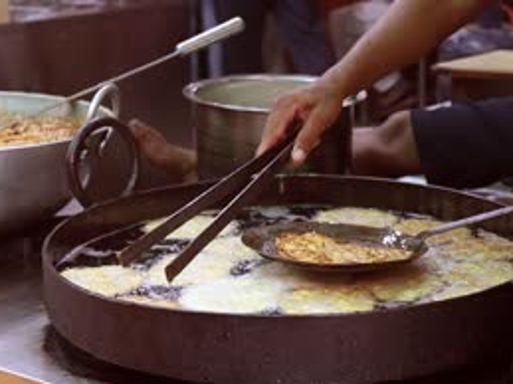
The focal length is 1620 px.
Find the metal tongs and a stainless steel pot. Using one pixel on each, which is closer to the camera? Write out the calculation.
Metal tongs: pixel (210, 198), depth ≈ 205.5 cm
Stainless steel pot: pixel (246, 121), depth ≈ 255.1 cm
Compare the depths: 205.5 < 255.1
Closer to the camera: metal tongs
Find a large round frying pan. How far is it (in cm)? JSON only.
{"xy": [282, 335], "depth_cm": 183.3}
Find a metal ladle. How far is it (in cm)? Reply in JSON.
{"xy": [361, 238], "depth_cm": 220.9}
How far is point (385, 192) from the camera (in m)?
2.42
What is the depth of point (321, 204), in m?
2.46
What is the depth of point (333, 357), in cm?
184.4
